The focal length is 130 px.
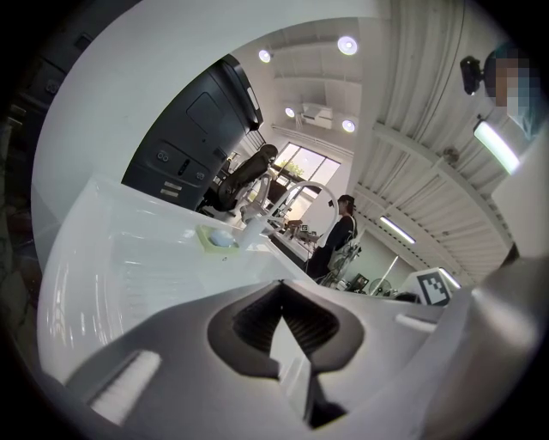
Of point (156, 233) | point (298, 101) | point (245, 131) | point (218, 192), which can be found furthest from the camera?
point (298, 101)

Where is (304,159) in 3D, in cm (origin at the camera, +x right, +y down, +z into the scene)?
(130.5, -275.5, 556.7)

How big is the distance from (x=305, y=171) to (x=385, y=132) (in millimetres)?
4278

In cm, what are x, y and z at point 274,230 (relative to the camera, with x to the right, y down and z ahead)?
(-1.6, 11.3, 127.4)

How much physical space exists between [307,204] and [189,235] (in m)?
5.098

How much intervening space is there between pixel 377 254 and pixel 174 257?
519.6 centimetres

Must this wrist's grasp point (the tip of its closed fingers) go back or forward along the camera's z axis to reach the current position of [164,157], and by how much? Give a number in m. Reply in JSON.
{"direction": "forward", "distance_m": 0.280}

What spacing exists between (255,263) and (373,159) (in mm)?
2847

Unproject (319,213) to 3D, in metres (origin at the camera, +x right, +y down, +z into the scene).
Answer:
(1.619, -0.219, 4.732)

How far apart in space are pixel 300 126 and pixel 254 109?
20.011 ft

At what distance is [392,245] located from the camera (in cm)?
348.6

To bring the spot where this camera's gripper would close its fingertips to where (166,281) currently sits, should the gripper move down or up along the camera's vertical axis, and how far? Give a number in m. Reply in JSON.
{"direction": "down", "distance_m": 0.077}

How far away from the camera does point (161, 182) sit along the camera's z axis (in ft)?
1.445

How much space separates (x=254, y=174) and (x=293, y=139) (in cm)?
581.2

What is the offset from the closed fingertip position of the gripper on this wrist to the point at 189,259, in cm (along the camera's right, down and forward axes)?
(-20.4, 3.6, 14.2)

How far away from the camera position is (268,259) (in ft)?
1.924

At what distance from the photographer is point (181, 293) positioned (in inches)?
8.89

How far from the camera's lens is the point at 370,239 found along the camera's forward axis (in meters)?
3.923

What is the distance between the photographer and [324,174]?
5.101 metres

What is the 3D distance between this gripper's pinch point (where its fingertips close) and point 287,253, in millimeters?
1162

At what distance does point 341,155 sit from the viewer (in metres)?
4.685

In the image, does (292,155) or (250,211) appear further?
(292,155)

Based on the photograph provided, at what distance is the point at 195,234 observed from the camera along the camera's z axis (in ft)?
0.930

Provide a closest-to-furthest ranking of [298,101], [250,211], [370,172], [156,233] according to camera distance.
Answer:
[156,233]
[250,211]
[370,172]
[298,101]

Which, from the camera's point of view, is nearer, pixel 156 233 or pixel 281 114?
pixel 156 233

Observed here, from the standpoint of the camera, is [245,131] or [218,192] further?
[218,192]

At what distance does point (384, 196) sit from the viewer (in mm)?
2688
